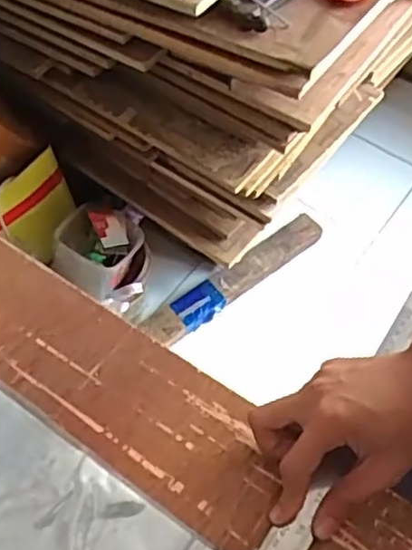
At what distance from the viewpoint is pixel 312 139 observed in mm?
1188

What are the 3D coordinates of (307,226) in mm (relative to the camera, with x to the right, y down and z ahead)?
(237, -115, 1580)

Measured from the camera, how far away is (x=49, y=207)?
1315mm

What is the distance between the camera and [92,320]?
518 mm

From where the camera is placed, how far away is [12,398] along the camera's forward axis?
470 millimetres

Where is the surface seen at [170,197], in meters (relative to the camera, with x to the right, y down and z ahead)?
(-0.072, -0.154, 1.313)

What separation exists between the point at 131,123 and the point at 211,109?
0.148 meters

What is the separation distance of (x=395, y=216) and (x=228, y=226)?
624mm

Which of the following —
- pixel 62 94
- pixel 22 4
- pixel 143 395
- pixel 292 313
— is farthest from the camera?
pixel 292 313

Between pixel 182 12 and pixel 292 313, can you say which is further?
pixel 292 313

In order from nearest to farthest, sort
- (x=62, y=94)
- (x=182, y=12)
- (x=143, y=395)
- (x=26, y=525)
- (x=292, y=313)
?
(x=26, y=525) → (x=143, y=395) → (x=182, y=12) → (x=62, y=94) → (x=292, y=313)

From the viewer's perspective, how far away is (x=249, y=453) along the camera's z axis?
472 millimetres

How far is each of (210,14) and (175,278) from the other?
0.716 m

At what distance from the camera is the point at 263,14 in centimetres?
89.7

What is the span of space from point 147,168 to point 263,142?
30.7 cm

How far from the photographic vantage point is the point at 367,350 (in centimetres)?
168.3

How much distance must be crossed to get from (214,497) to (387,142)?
140.6cm

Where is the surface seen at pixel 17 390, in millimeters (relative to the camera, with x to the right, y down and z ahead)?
(-139, 85, 477)

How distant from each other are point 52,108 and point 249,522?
38.55 inches

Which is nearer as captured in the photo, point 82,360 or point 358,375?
point 358,375

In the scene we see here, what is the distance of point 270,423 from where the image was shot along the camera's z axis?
0.455 meters

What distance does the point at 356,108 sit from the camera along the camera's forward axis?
50.46 inches
